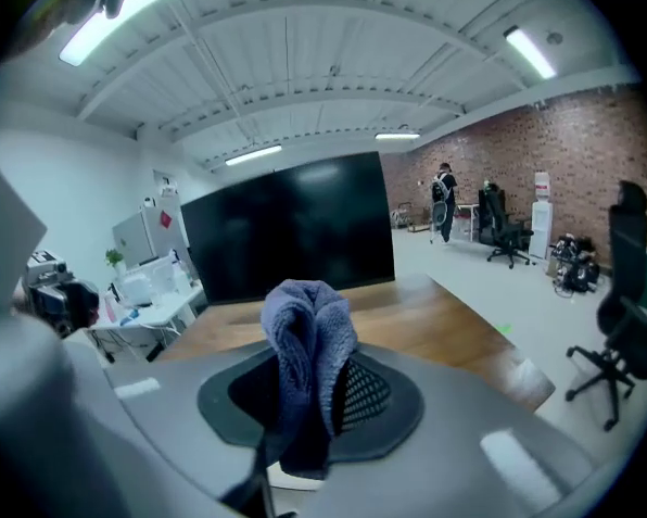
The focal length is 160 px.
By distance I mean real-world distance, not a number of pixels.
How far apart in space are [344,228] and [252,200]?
0.26 meters

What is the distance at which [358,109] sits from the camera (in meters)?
2.40

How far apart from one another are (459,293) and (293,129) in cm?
401.5

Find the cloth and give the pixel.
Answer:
[307, 343]

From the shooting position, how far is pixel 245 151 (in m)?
3.05

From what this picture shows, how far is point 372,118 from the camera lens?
280.4 centimetres

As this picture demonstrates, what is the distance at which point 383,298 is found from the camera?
1.763 ft

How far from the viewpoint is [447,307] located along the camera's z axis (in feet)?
1.33

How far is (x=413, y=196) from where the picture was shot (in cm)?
451.4

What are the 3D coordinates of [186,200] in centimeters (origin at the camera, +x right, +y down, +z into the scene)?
(-220.6, -95.1, 205.8)

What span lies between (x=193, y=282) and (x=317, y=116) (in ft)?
11.05

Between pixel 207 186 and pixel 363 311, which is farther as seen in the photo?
pixel 207 186

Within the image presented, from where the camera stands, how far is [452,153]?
9.544 feet

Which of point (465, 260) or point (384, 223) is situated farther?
point (465, 260)

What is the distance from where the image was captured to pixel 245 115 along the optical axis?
5.820 ft

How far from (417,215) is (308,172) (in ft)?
17.13

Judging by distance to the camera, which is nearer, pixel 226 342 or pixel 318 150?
pixel 226 342

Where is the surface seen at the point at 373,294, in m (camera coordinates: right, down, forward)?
(0.182, 0.129, 0.572)
